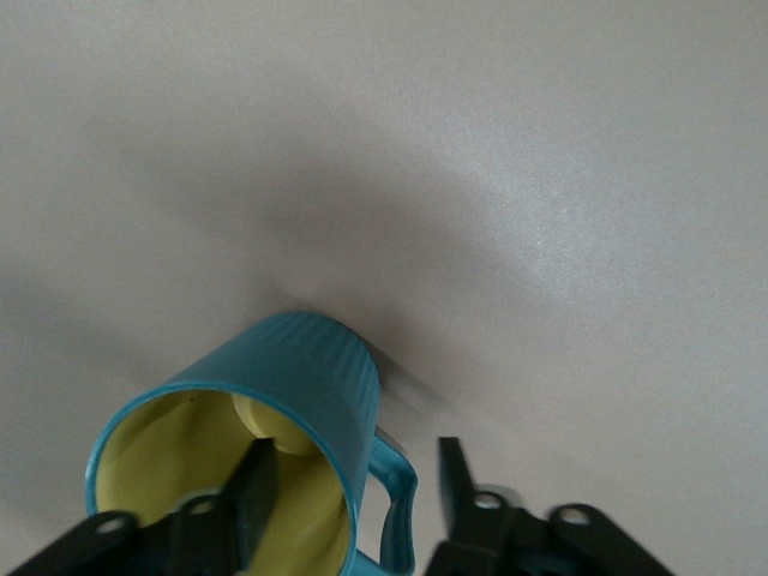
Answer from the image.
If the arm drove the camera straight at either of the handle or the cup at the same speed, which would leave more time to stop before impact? The handle
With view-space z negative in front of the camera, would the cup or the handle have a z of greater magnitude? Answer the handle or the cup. The handle
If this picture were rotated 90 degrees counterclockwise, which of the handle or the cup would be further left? The cup
